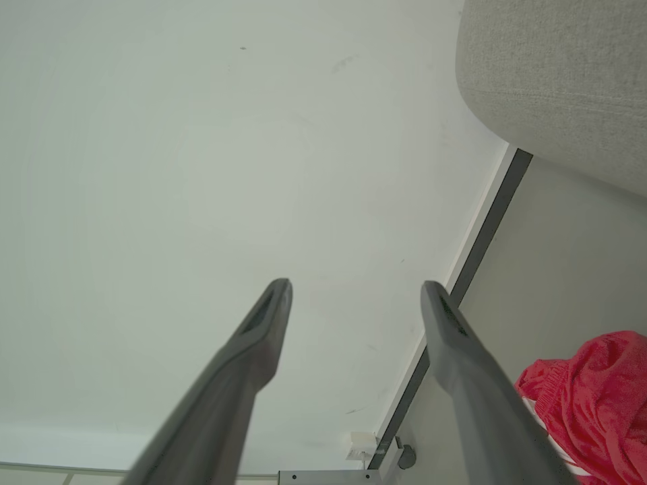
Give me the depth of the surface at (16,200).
Around 675 mm.
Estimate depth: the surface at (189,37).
I'd estimate 565 mm.
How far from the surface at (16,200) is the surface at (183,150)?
About 348 mm apart.
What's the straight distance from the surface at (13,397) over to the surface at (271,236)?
Approximately 864 mm.
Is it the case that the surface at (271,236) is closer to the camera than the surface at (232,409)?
No
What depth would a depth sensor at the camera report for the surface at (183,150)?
Somewhere near 643 mm.
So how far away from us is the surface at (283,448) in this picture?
Close to 1054 mm.
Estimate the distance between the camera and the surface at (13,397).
898 mm or so.
